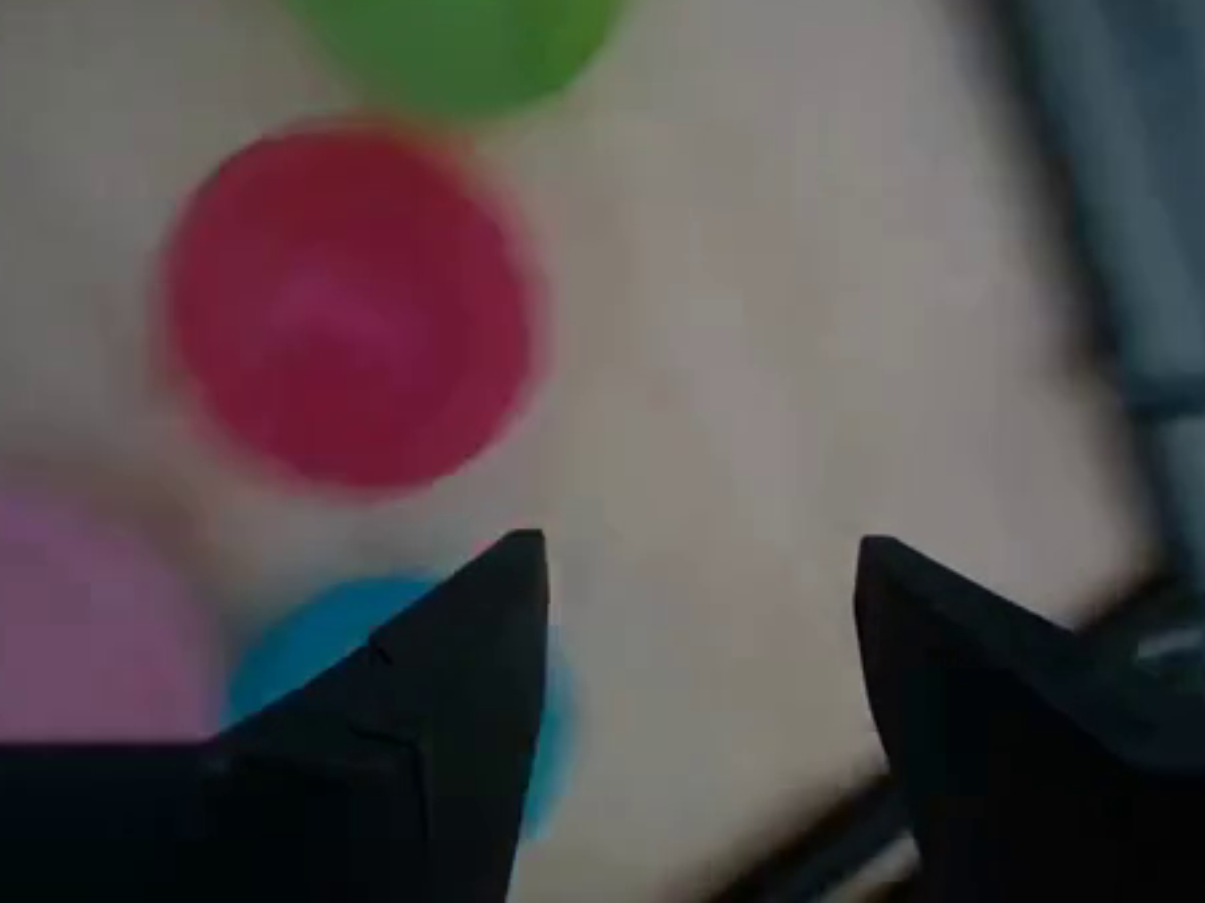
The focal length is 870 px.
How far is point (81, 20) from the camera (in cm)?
28.4
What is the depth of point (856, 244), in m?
0.384
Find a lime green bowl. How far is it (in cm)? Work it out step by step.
Pixel: (463, 25)
Edge pixels: (313, 30), (610, 30)
Size in the image = 610 - 313 = 297 px
Actual size: about 11.1 cm
Depth = focal length * actual size / size in the image = 870 * 11.1 / 297 = 32.5 cm
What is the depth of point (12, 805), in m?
0.037
